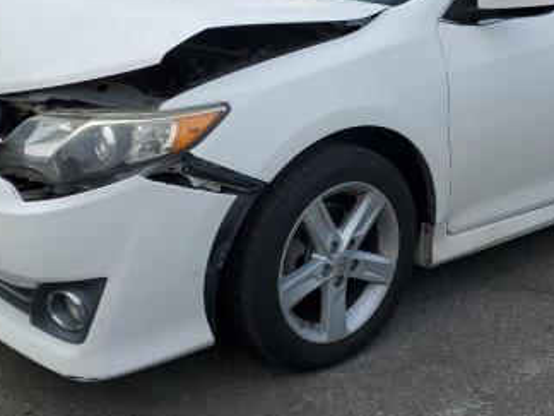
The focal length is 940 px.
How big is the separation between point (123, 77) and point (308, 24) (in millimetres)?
593

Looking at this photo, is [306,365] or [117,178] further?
[306,365]

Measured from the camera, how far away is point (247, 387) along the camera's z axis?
118 inches

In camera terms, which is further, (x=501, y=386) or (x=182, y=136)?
(x=501, y=386)

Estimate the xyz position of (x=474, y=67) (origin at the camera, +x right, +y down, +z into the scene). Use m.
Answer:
(0.69, -0.49, 3.23)

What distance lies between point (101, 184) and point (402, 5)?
4.14 ft

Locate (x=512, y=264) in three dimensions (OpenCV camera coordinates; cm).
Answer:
(100, 24, 398)

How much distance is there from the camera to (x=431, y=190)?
3203 millimetres

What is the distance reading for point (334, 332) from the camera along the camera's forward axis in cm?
306

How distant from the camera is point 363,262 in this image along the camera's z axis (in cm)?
309

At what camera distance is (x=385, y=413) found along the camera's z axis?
286 centimetres

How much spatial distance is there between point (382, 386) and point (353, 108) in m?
0.89

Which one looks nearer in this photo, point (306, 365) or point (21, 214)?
point (21, 214)

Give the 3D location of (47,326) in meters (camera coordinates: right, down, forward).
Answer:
(-0.64, 0.33, 2.67)

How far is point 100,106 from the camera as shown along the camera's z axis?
8.95 feet

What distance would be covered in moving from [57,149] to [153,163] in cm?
27

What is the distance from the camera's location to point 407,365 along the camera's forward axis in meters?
3.14

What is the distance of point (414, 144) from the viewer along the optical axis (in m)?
3.08

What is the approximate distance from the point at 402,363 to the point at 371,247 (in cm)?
40

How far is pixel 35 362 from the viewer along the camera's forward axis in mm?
2885

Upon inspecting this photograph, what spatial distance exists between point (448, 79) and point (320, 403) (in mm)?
1150
